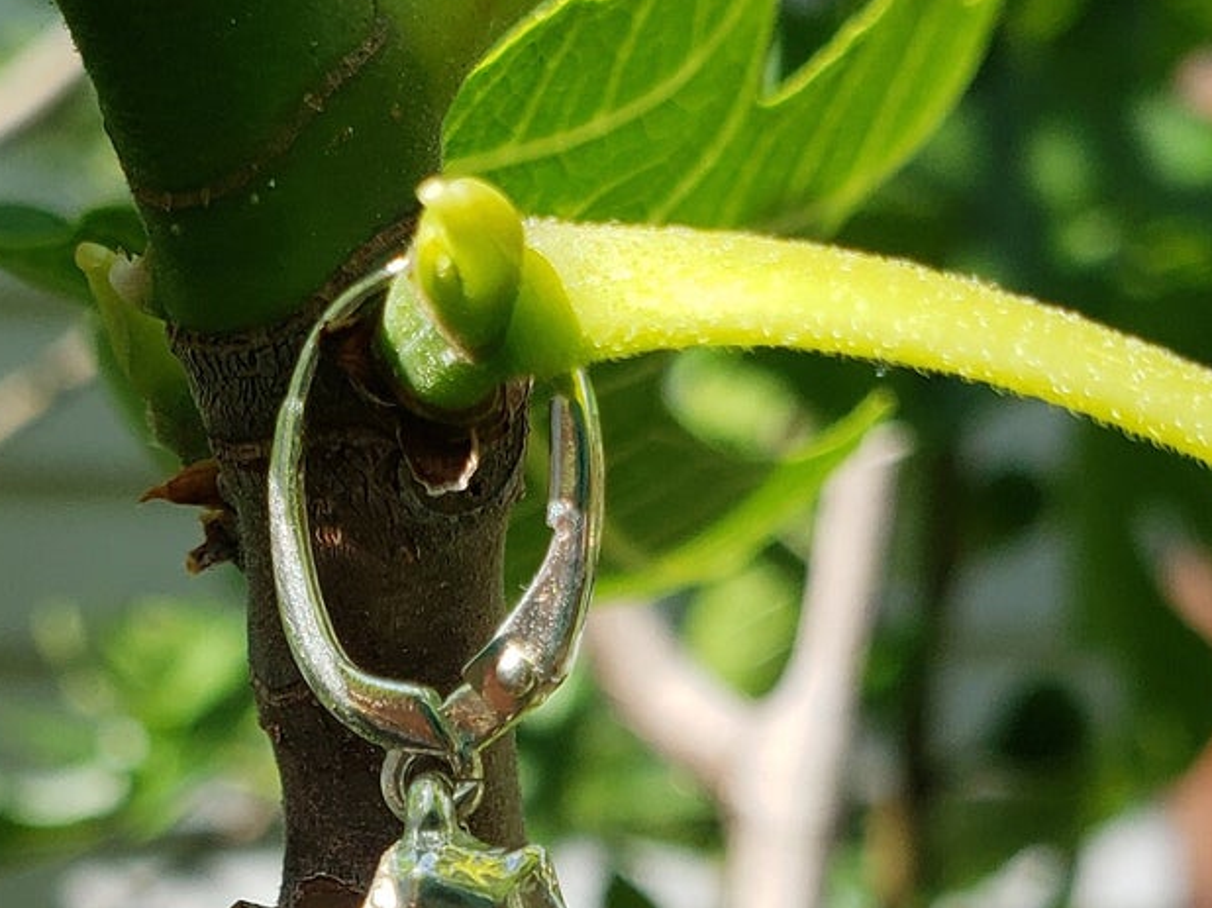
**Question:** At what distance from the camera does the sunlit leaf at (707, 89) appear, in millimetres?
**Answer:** It's roughly 171 mm from the lens.

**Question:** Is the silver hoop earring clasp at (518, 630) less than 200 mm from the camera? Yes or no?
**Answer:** yes

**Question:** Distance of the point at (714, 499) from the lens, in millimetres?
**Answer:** Roughly 192 mm.

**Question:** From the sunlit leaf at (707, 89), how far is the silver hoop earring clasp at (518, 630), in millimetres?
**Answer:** I'd say 41 mm.

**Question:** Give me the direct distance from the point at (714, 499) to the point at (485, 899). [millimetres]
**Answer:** Around 64 mm.

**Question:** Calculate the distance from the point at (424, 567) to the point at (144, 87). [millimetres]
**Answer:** Straight line: 19 mm.

